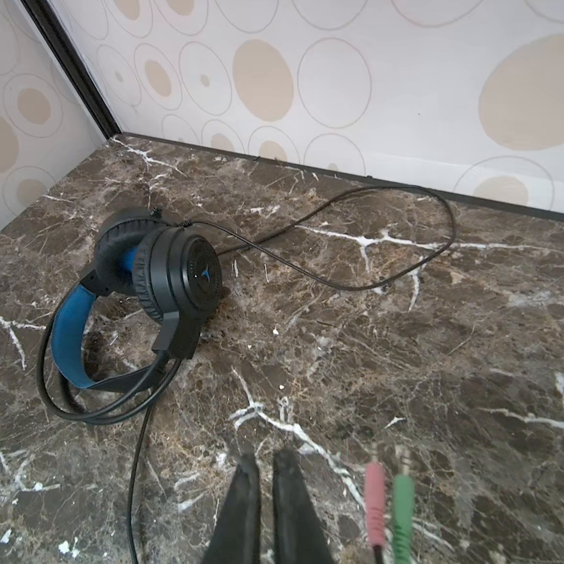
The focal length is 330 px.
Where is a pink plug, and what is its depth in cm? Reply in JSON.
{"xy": [375, 480], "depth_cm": 24.8}
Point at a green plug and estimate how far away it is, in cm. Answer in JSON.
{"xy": [404, 486], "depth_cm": 24.5}
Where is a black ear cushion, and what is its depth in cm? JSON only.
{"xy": [124, 236], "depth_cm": 34.4}
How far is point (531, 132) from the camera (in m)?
0.344
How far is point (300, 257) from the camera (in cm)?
39.6
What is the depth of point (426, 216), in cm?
38.8
